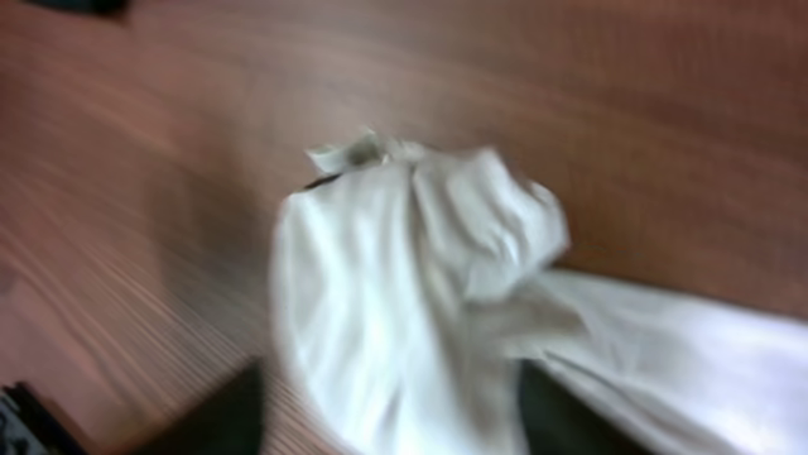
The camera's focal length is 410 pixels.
Q1. Approach-axis distance from fingertips to the limp white garment at <697, 358>, please. Report lengths in cm.
A1. 9.9

Q2. Where is the limp white garment at <697, 358> left-right relative to the gripper fingers, and how far? Report lengths in cm. Use signs: + is right.
A2. 16.0

